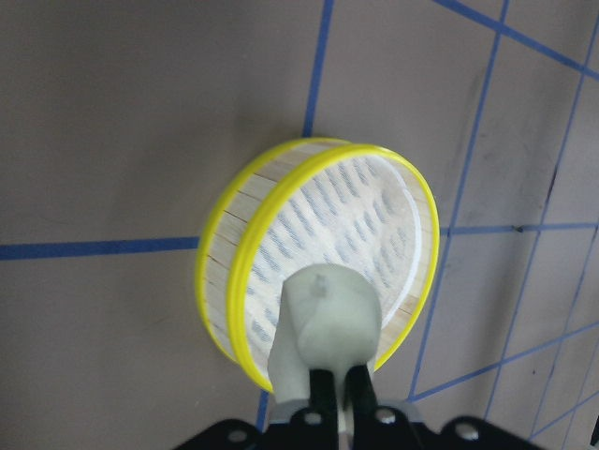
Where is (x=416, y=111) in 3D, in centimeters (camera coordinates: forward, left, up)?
(43.8, -11.5, 11.4)

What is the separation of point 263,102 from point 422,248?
0.205m

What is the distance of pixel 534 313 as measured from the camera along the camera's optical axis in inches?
29.79

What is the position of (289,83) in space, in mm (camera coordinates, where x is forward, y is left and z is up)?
(343, 11, 111)

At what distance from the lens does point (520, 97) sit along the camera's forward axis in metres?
0.544

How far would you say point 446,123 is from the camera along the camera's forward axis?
47.1cm

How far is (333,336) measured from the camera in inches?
5.84

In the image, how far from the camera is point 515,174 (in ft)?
1.924

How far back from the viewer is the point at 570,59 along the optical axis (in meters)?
0.590

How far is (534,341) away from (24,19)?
866 millimetres

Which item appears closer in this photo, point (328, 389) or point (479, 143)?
point (328, 389)

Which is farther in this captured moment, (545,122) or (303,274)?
(545,122)

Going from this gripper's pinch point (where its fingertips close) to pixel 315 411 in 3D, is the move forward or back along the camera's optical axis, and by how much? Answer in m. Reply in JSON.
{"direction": "back", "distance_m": 0.045}

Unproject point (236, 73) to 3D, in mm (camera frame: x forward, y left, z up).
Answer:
(315, 49, 110)

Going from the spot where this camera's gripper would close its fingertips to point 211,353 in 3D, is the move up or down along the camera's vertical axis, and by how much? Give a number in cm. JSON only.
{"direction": "down", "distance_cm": 5.2}

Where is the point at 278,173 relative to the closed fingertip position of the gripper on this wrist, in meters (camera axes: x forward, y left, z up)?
(0.151, 0.030, 0.095)

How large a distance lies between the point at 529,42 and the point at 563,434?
995 millimetres

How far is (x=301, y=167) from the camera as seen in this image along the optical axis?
0.301 m

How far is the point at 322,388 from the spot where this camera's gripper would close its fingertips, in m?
0.031

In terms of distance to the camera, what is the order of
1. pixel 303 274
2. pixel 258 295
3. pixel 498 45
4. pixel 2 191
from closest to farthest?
pixel 303 274 → pixel 2 191 → pixel 258 295 → pixel 498 45

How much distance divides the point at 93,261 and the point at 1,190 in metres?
0.069

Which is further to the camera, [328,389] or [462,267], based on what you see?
[462,267]

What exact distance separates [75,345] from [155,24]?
22.2 centimetres

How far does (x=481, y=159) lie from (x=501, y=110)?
64 mm

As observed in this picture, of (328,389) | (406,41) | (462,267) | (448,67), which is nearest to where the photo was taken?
(328,389)

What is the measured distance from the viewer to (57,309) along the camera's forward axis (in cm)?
28.7

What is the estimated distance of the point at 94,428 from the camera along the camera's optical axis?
325mm
